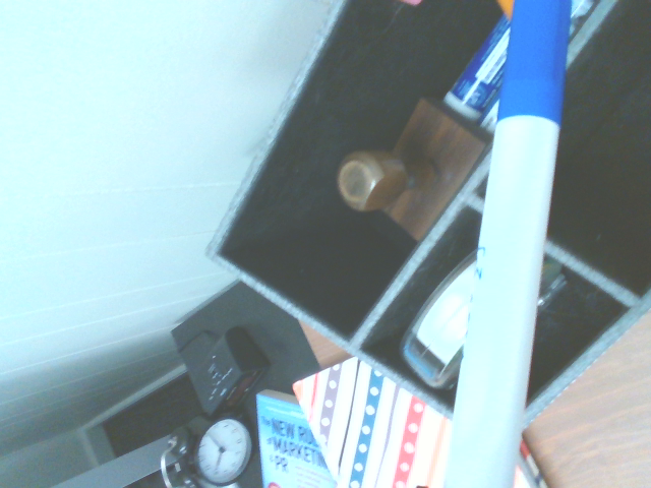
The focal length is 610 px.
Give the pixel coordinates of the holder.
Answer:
(296, 173)

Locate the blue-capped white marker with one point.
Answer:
[509,264]

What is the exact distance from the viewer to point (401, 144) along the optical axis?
12.27 inches
